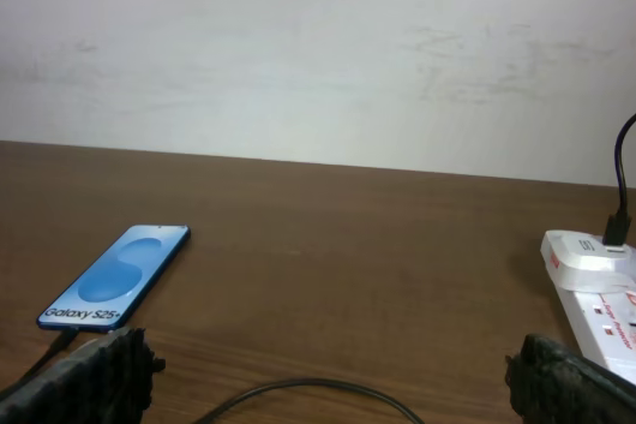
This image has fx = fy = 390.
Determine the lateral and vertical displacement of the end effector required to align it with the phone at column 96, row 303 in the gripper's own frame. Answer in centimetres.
Left: 21.4 cm and down: 15.0 cm.
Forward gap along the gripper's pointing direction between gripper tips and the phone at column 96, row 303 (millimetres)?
Approx. 204 mm.
